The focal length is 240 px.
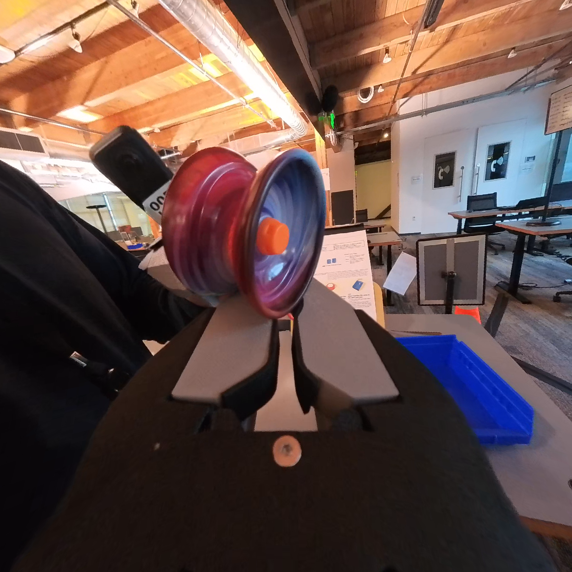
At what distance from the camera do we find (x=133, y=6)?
236.4 cm

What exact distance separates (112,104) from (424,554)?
245.63 inches

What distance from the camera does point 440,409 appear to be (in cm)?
6.2

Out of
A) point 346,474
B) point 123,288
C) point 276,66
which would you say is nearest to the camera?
point 346,474

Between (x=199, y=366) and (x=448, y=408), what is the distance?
2.72 inches

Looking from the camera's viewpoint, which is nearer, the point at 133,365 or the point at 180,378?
the point at 180,378

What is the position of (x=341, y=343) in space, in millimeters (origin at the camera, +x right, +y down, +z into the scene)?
(18, 19, 80)

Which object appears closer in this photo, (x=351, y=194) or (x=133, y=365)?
(x=133, y=365)

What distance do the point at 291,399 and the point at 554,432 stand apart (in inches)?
23.55

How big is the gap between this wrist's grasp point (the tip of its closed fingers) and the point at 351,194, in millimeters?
3348

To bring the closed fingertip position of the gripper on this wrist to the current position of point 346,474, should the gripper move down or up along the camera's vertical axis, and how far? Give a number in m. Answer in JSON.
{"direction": "down", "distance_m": 0.050}

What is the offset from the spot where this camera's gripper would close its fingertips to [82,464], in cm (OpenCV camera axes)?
(-4.4, 5.3, -10.1)

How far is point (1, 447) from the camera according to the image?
20.2cm

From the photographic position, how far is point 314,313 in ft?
0.309

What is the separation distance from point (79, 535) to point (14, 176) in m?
0.412

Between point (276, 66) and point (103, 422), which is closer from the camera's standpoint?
point (103, 422)

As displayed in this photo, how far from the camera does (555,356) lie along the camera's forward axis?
5.741ft

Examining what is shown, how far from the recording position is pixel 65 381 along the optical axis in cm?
26.2

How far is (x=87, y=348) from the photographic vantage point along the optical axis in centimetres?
29.0

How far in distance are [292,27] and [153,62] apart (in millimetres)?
1792

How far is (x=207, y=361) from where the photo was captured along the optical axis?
0.074 meters

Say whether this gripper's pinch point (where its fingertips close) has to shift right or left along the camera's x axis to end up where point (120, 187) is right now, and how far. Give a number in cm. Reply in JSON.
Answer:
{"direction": "left", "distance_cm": 14.2}

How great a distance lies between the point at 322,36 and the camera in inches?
132.82

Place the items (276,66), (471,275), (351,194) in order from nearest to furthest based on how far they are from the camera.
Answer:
(471,275) → (276,66) → (351,194)

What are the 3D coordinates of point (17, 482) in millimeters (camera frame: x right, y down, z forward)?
(-229, 167, 204)

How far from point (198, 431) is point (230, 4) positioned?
201.4 cm

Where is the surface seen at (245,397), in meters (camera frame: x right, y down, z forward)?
(-0.011, 0.032, 0.068)
